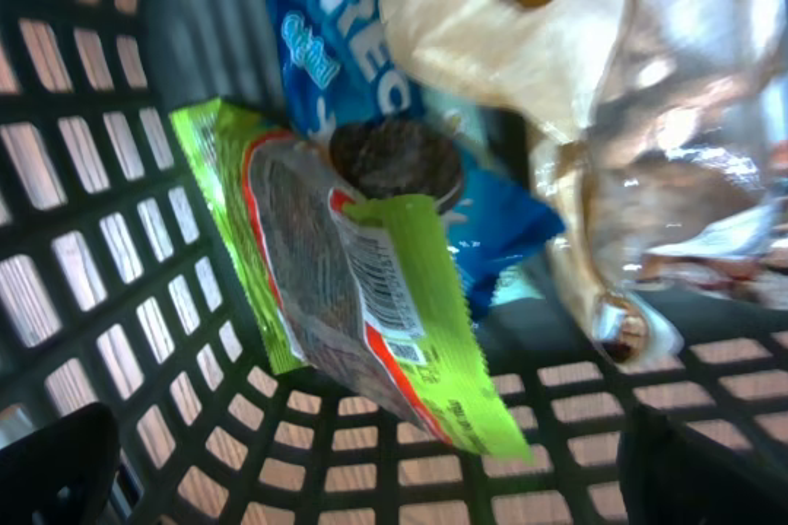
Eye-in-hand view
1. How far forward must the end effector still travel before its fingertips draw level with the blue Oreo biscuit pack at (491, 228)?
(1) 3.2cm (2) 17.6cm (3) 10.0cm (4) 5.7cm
3
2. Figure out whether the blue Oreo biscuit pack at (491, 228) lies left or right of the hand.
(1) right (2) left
1
